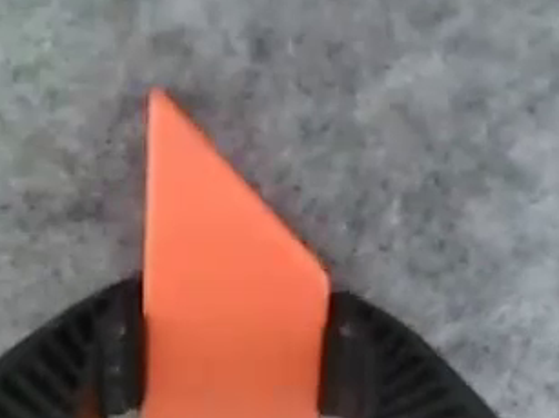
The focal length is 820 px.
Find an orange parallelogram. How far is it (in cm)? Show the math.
Location: (228, 328)
Edge pixels: (146, 332), (323, 338)
Span in the image = √((323 - 146)² + (338 - 332)²) = 177 px
Physical span ≈ 2.5 cm
Distance = focal length × physical span / span in the image = 820 × 2.5 / 177 = 11.6 cm
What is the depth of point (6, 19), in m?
0.107
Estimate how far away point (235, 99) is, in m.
0.111
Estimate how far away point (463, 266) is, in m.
0.119
